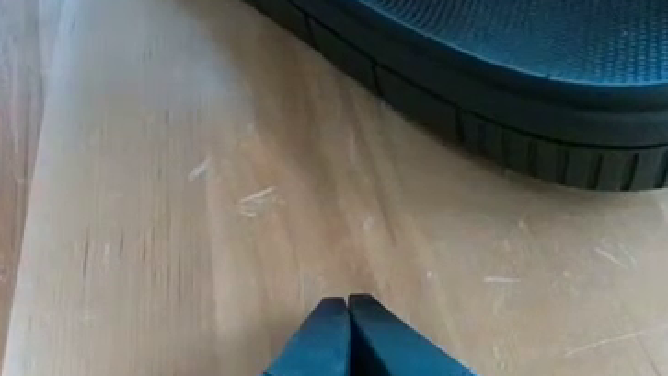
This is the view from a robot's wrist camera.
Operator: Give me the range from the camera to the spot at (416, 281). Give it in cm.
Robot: 12 cm.
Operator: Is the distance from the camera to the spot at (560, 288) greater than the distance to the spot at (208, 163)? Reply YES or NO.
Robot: NO.
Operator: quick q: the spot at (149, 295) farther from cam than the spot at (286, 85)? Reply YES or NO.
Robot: NO.
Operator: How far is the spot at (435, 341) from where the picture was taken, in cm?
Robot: 11 cm.
